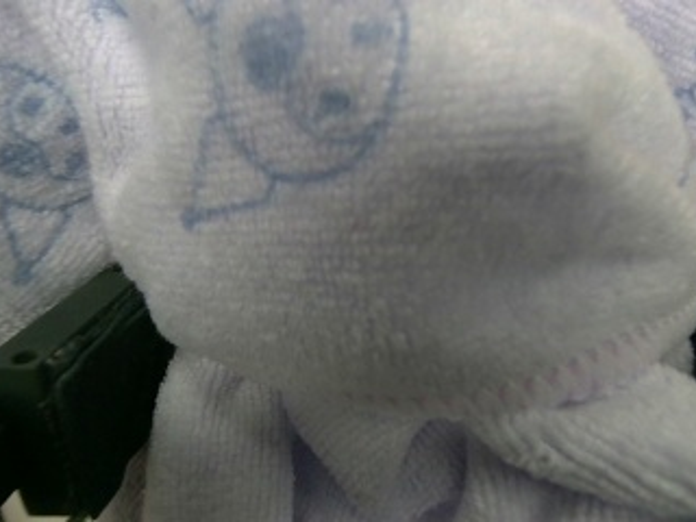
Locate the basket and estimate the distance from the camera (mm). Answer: No basket in this image.
The pale lilac towel near (396, 262) is how far from the camera? Answer: About 55 mm.
